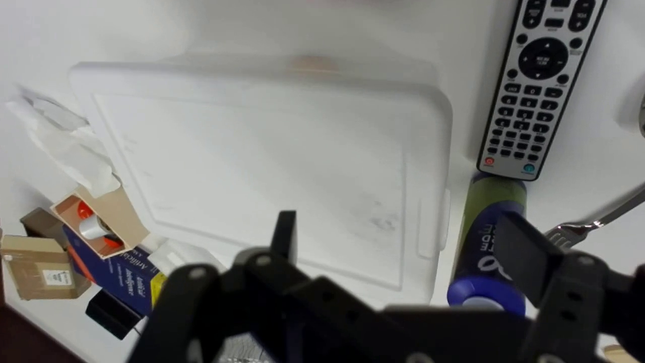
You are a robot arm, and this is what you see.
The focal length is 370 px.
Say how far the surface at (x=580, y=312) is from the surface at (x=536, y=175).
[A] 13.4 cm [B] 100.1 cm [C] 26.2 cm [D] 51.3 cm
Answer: [C] 26.2 cm
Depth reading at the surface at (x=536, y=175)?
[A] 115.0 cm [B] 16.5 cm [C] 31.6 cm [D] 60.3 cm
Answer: [C] 31.6 cm
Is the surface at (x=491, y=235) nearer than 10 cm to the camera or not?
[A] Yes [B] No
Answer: [B] No
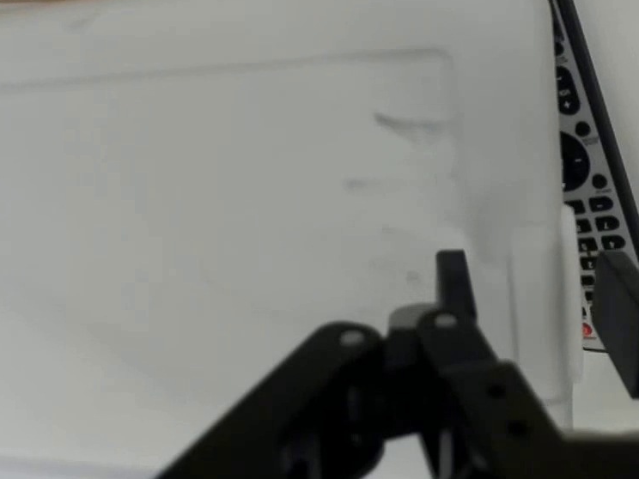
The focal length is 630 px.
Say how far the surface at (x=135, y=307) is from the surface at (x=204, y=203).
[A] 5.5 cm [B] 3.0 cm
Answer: [A] 5.5 cm
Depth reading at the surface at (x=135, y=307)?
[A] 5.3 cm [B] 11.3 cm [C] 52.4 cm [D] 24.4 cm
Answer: [D] 24.4 cm
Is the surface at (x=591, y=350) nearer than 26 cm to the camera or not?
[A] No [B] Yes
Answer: [A] No
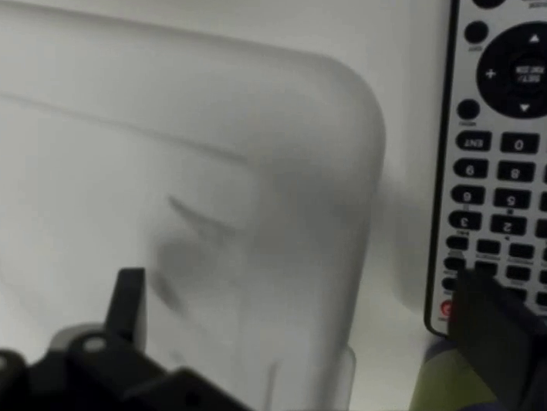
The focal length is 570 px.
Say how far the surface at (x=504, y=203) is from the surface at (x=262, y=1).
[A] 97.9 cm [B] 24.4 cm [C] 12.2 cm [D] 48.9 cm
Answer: [C] 12.2 cm
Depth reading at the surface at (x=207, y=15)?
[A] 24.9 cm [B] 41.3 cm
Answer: [A] 24.9 cm
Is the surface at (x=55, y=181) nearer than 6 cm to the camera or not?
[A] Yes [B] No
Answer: [B] No
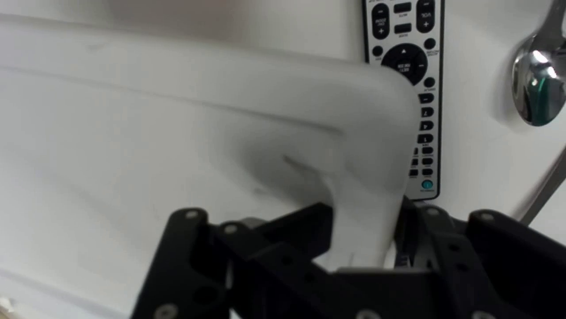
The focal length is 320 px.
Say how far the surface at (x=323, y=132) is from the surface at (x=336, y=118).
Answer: 0.9 cm.
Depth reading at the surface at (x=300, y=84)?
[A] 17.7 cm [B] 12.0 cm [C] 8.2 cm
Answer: [B] 12.0 cm
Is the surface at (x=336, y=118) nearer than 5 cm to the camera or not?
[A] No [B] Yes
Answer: [A] No
